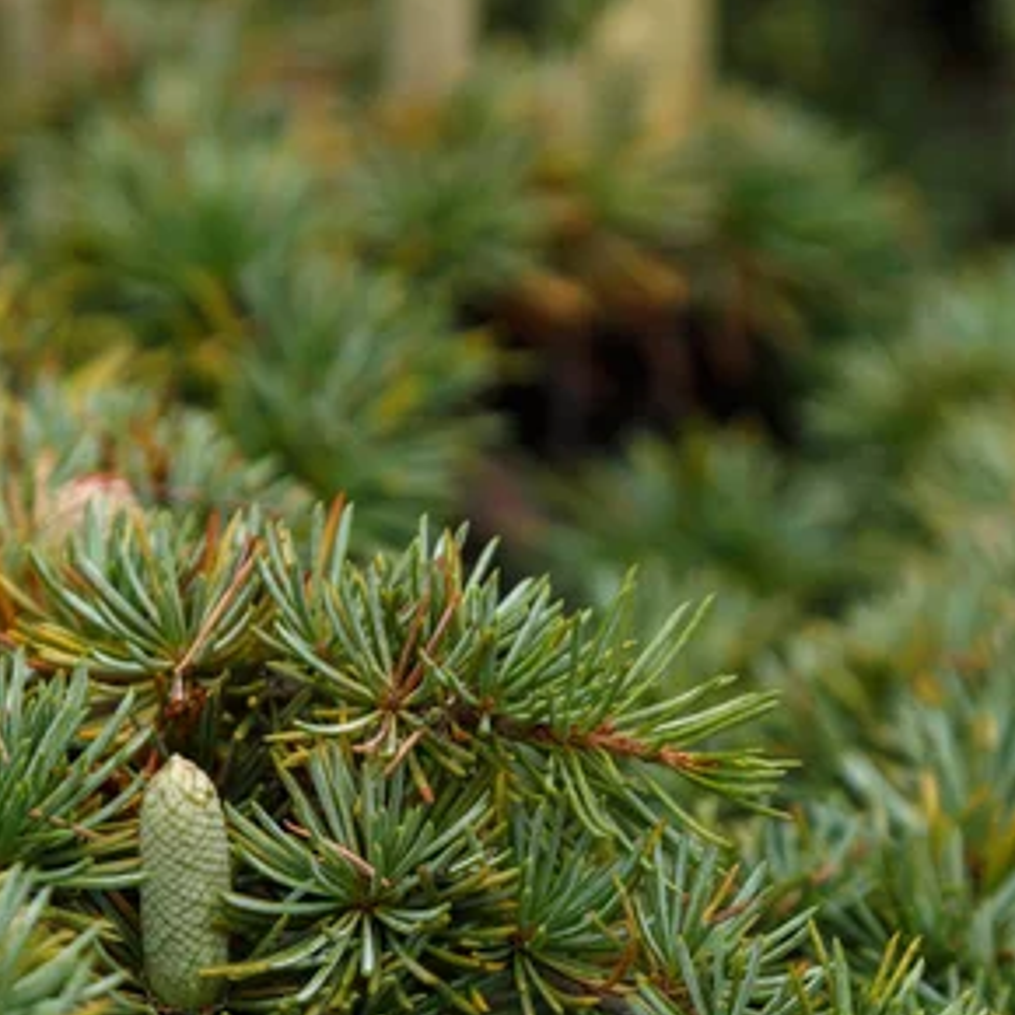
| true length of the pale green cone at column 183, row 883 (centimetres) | 3.7 |
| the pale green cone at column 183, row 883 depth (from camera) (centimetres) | 48.2 |
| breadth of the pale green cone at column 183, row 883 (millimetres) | 13 |
